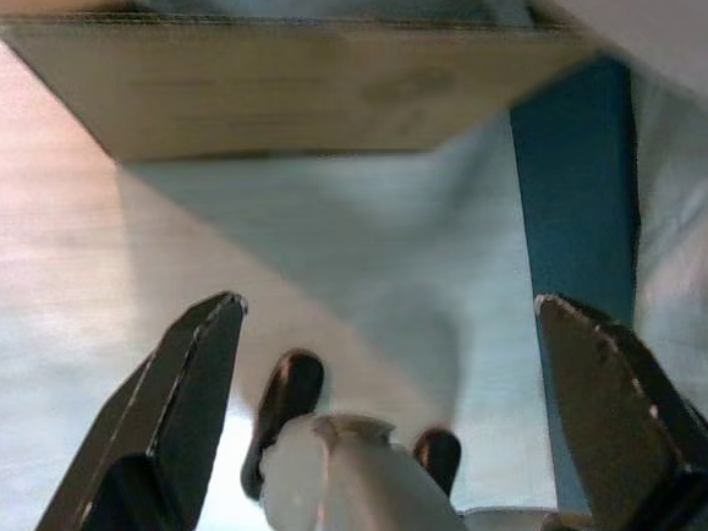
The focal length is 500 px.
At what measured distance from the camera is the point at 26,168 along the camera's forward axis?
0.556 m

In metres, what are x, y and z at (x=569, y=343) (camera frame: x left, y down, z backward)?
(-0.041, 0.015, -0.093)

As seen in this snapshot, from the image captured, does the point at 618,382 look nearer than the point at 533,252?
Yes

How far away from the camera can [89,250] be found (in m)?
0.568

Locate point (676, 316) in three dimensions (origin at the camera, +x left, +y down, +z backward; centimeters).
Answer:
(-34.8, 5.5, -52.9)

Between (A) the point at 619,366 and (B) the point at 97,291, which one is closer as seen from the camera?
(A) the point at 619,366

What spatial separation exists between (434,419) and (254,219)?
1.151 ft

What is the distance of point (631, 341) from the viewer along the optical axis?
0.276 feet

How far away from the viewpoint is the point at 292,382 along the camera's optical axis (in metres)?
0.583

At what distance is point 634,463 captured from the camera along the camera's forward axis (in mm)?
79

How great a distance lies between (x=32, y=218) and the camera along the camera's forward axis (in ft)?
1.823

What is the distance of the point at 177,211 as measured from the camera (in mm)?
591

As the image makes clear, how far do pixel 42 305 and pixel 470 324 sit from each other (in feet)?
1.710

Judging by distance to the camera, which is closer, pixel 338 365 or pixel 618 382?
pixel 618 382

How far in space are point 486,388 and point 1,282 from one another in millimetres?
600

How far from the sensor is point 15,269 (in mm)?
551

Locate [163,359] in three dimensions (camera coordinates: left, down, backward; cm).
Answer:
(3.1, 1.5, -8.3)

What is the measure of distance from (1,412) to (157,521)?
59.5 centimetres

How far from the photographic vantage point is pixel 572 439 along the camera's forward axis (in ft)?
0.331

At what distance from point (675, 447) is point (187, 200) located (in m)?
0.586

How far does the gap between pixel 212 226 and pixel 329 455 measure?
0.405 m
